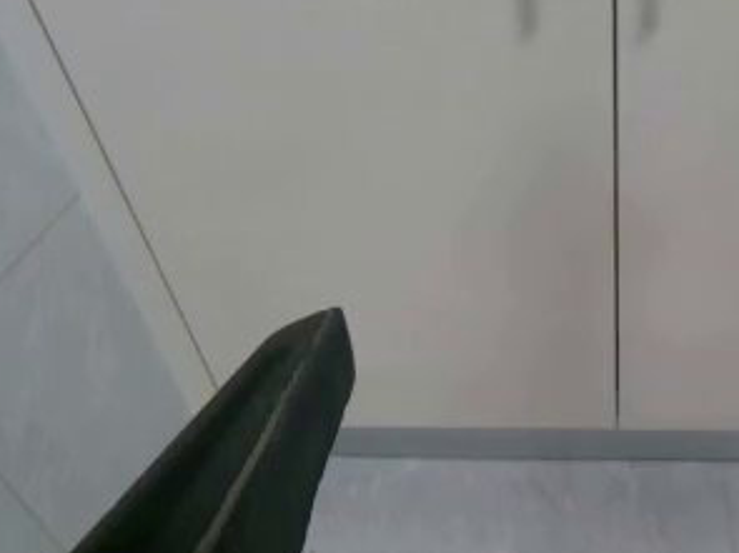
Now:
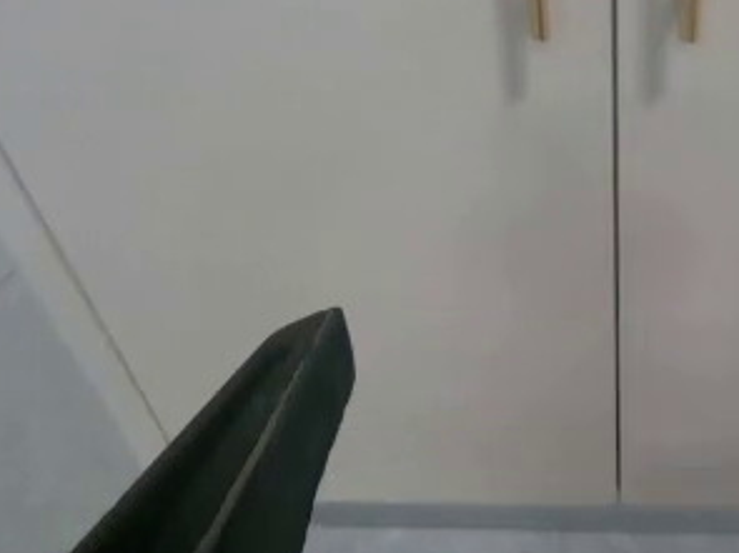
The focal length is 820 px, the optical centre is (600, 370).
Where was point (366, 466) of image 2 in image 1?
[383, 398]
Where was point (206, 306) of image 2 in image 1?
[249, 230]
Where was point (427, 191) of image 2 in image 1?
[449, 120]
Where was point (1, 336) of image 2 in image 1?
[68, 252]
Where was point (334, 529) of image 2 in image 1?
[353, 459]
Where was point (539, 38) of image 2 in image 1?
out of view
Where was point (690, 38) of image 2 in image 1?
out of view
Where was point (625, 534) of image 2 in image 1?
[623, 463]
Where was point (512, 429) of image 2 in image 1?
[520, 351]
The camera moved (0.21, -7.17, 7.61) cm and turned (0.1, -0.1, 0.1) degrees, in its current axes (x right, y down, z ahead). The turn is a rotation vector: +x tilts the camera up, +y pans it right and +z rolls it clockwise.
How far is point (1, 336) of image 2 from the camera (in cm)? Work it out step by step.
In image 1: (68, 252)
Lens distortion: too large to triangulate
Depth ≈ 59.7 cm
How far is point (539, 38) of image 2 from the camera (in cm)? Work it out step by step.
In image 1: out of view, so can't triangulate
Depth ≈ 48.3 cm
